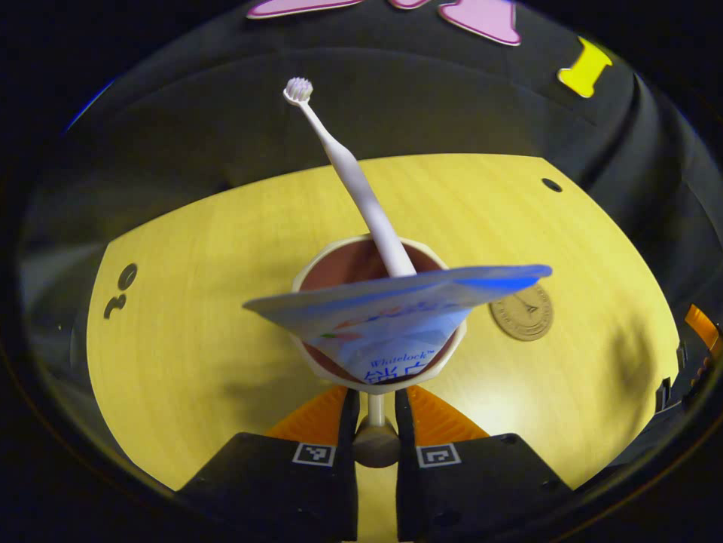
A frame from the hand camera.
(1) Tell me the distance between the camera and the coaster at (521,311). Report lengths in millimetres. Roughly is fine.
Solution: 220 mm
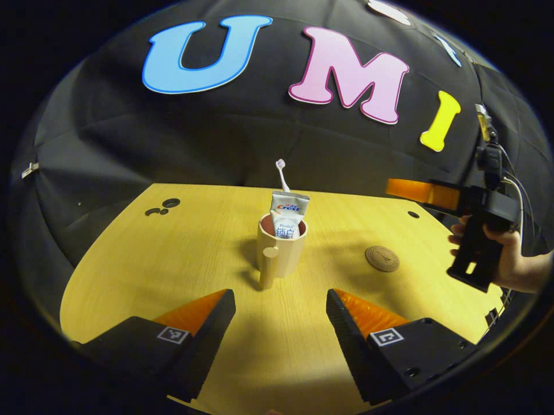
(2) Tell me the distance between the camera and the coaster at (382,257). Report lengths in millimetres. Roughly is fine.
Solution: 351 mm
